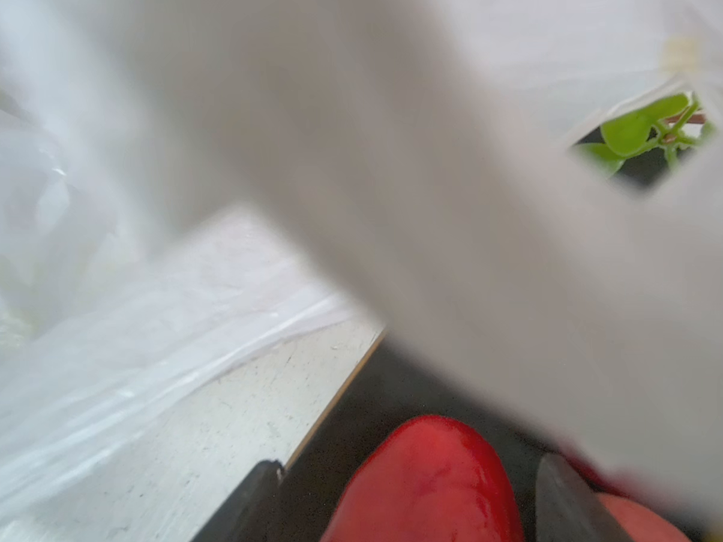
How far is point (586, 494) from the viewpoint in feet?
0.257

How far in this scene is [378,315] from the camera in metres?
0.160

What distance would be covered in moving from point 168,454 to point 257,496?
3.27 inches

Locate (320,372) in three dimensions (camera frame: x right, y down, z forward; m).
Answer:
(-0.015, 0.035, 0.155)

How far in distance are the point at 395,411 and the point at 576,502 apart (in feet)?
0.227

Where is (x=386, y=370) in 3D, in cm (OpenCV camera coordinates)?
(0.9, 3.2, 14.6)

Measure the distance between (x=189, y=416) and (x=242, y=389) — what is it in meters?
0.020

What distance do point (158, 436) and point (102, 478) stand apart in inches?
0.82

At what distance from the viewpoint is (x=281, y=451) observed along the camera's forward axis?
148 millimetres

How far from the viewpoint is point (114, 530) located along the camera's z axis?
0.142 metres

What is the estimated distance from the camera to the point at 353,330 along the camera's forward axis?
158 millimetres

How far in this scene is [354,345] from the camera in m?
0.157

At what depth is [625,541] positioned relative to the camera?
6.7 centimetres

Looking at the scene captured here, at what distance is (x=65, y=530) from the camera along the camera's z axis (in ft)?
0.468
